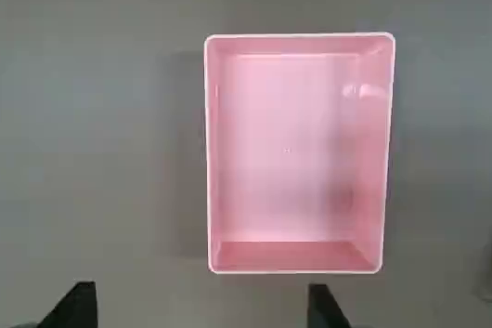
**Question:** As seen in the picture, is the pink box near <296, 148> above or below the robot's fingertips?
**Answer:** The pink box near <296, 148> appears above the robot's fingertips in the picture.

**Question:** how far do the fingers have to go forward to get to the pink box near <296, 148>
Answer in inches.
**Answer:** 17.0 inches forward.

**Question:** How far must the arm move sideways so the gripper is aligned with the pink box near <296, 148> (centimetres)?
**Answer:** Looks like 11.8 centimetres right.

